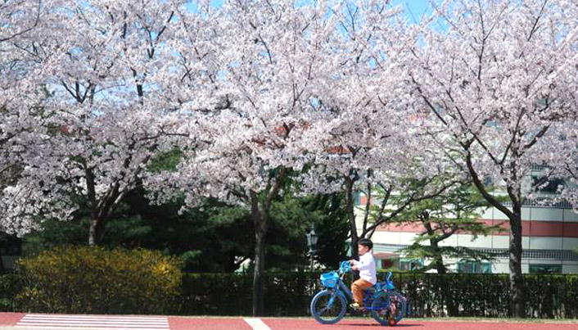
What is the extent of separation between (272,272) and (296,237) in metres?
6.30

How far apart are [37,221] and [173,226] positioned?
4418mm

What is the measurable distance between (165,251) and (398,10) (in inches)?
417

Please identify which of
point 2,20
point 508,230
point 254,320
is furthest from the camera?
point 508,230

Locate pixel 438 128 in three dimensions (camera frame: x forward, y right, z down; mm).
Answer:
(22938, 3942, -972)

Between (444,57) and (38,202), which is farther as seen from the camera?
(38,202)

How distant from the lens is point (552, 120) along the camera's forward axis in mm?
22391

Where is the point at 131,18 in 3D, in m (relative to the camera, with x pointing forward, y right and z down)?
(23.12, -4.19, -3.90)

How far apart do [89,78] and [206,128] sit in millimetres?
3422

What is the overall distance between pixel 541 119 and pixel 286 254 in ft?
37.2

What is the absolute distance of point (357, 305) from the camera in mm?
14453

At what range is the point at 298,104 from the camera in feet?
68.1

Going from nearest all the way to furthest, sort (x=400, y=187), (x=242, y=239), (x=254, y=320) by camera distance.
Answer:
(x=254, y=320) < (x=400, y=187) < (x=242, y=239)

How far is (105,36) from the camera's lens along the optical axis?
23.1m

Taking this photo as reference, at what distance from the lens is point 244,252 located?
102ft

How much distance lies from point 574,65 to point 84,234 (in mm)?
15689

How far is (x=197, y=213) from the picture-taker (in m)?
29.3

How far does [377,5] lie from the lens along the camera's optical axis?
2381cm

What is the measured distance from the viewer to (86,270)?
61.2 ft

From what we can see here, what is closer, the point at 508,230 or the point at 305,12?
the point at 305,12

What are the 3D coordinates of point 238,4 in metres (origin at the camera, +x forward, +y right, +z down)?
(23.53, -1.36, -4.34)

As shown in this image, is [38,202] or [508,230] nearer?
[38,202]

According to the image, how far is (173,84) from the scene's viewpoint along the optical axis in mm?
22078
